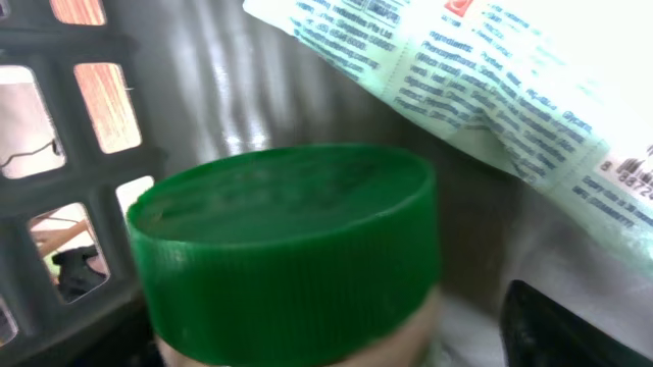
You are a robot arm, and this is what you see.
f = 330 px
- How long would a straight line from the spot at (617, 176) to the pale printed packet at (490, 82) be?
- 3.4 centimetres
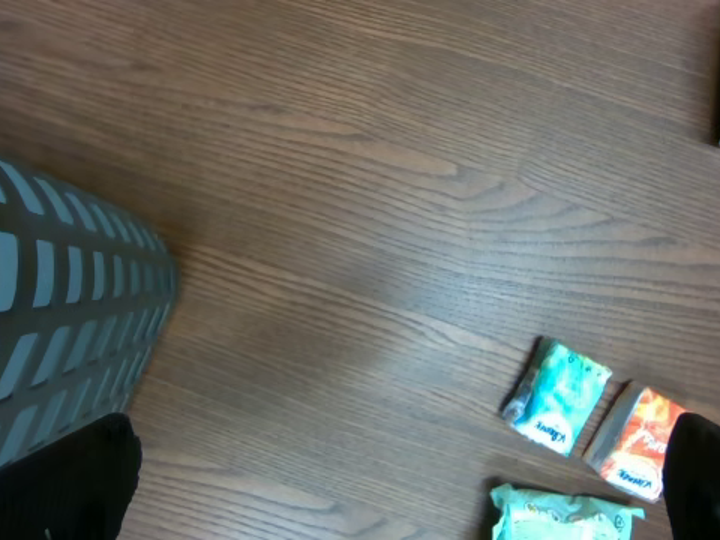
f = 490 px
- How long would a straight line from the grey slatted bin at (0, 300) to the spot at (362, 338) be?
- 25.9 centimetres
